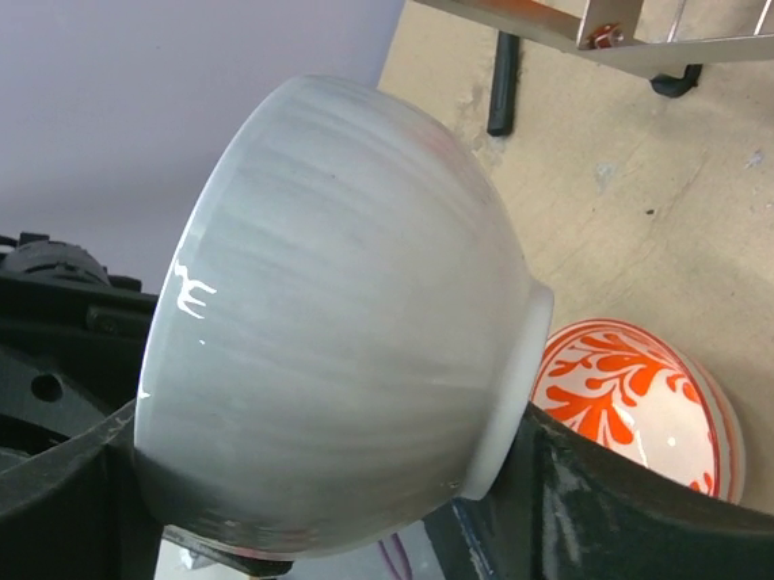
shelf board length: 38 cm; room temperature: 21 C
Would a ruler show the white bowl located at column 334, row 325 as wider than 200mm? (Y/N)
Answer: N
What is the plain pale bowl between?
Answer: It is between the dark fingers of the gripper.
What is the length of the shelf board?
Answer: 38 cm
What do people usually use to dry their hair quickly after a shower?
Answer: A hair dryer
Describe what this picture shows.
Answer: A gripper with dark fingers holds a glossy pale bowl tilted on its side above a worn tan surface, with an orange-and-white patterned dish and part of a metal rack nearby.
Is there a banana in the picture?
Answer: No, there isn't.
Please tell me the depth of the white bowl located at column 334, row 325 as seen from the camera.
Answer: 95mm
